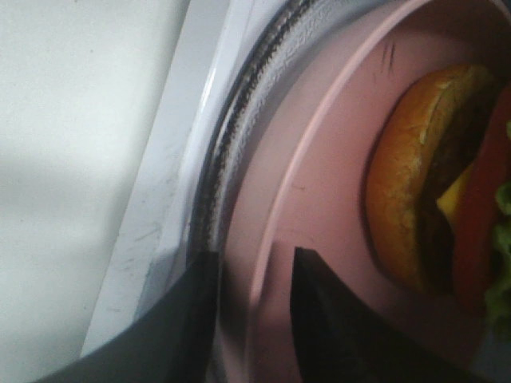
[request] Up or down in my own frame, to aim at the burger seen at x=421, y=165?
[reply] Up.
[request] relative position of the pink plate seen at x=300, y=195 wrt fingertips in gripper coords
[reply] 17 mm right, 12 mm up and 35 mm forward.
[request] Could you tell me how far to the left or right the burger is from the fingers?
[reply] 63 mm right.
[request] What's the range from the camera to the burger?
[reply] 150 mm.
